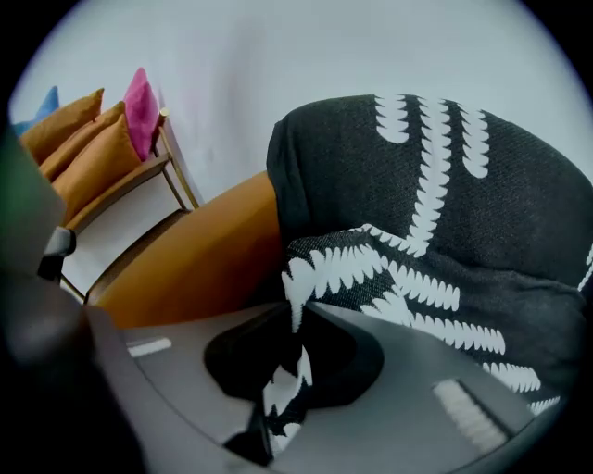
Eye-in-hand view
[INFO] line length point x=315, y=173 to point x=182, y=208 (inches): 26.4
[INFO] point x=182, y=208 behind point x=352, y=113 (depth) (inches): 15.4
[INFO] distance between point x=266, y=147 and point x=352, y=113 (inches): 9.9
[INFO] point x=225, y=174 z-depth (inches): 19.7
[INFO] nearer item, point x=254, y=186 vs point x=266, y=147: point x=254, y=186
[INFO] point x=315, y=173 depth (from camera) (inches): 9.1
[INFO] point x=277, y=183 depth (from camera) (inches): 9.4
